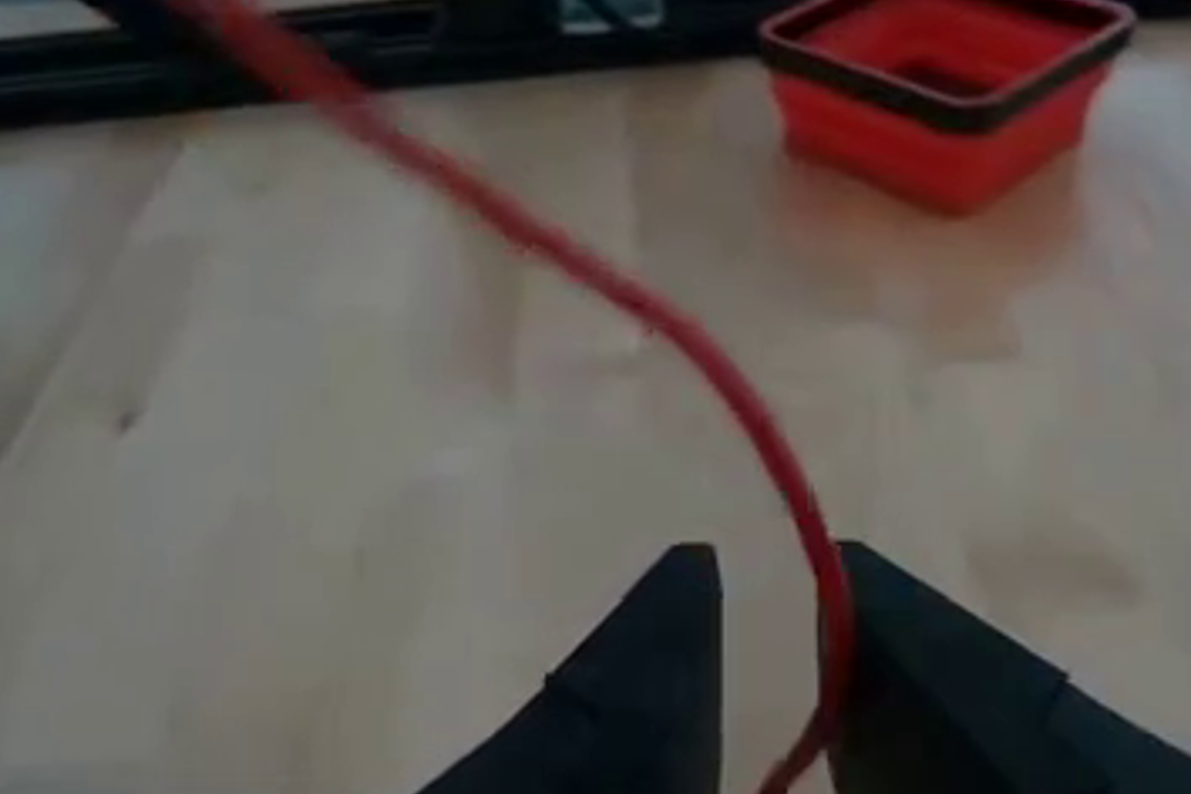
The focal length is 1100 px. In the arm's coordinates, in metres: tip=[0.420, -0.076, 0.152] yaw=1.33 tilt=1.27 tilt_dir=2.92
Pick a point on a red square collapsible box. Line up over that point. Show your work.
Red square collapsible box: at (970, 28)
Where the gripper would land: below the picture
Gap right in the picture ~ 0.122 m
Gap up in the picture ~ 0.416 m
Picture right, in the arm's axes = (cos(yaw), sin(yaw)) = (cos(1.33), sin(1.33)) = (0.238, 0.971)
Picture up, in the arm's axes = (-sin(yaw), cos(yaw)) = (-0.971, 0.238)
Move = gap right * picture right + gap up * picture up = 0.122 * (0.238, 0.971) + 0.416 * (-0.971, 0.238) = (-0.375, 0.217) m
Target = tip + move = (0.420, -0.076) + (-0.375, 0.217) = (0.045, 0.141) m
Distance to move = sqrt((-0.375)**2 + 0.217**2) = 0.433 m
Lined up to begin with (within 0.02 m)? 0.433 >= 0.02, so no
